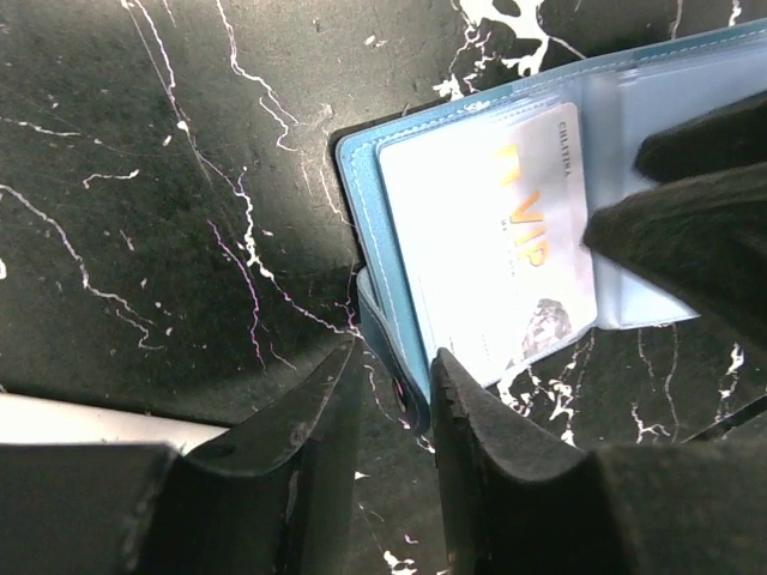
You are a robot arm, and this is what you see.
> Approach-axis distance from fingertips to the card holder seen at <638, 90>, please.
0.068m
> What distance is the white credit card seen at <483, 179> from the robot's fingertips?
0.060m
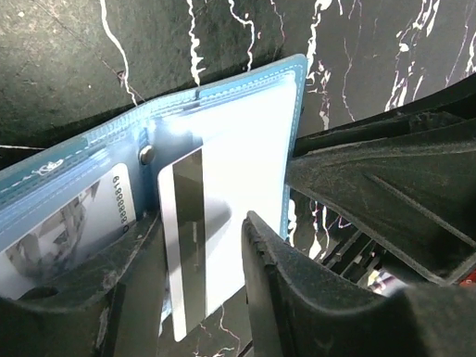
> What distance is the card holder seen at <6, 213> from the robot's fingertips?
0.070m
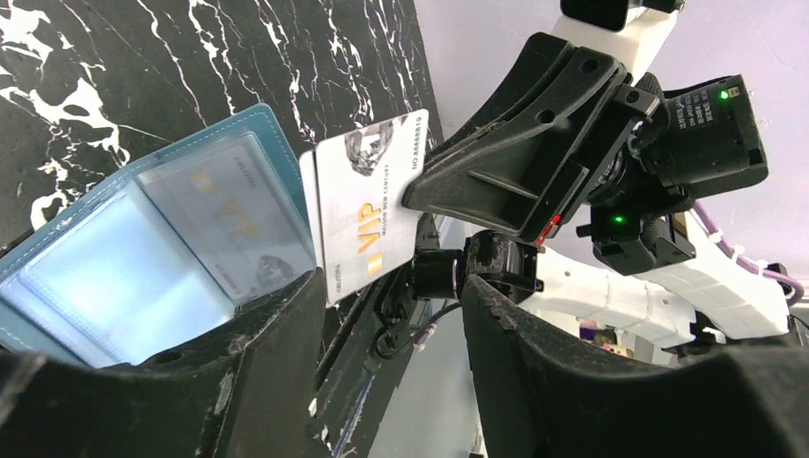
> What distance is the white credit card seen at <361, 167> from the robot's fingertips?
0.047m
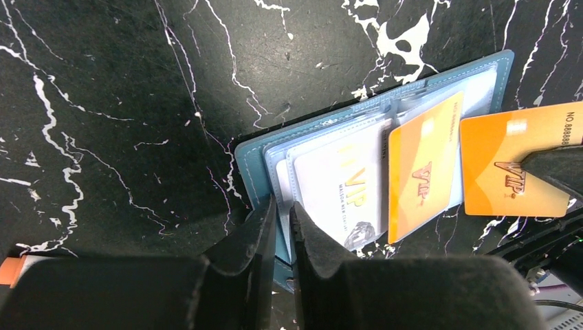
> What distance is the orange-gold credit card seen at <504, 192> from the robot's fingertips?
0.145m
